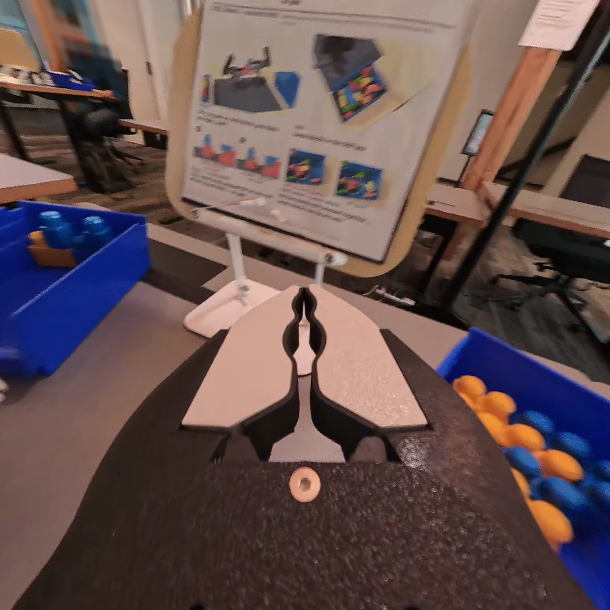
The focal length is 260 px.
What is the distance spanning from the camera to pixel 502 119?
183.5cm

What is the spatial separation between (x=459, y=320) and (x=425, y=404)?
1762 mm

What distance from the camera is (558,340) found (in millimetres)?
1712

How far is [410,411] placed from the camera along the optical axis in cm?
6.7

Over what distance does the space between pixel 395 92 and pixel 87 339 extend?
481mm

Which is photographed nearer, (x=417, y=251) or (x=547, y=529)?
(x=547, y=529)

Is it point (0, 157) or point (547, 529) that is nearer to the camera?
point (547, 529)

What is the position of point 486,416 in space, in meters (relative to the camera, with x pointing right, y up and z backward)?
(0.197, -0.120, -0.278)

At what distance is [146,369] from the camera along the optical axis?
1.104 ft

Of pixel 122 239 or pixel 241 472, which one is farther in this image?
pixel 122 239

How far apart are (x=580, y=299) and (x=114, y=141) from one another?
6.74 m

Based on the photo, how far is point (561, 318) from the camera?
1936 millimetres

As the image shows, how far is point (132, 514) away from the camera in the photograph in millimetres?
45

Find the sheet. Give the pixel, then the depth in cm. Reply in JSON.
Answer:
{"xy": [313, 132], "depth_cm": 27.7}

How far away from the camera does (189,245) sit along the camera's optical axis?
61.2 centimetres

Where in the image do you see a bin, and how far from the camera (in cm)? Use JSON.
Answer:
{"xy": [82, 280], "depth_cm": 33.3}

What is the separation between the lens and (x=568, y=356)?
1591mm

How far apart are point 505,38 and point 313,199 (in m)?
7.21

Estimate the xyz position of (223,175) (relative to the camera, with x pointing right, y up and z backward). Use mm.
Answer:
(-103, 164, -325)
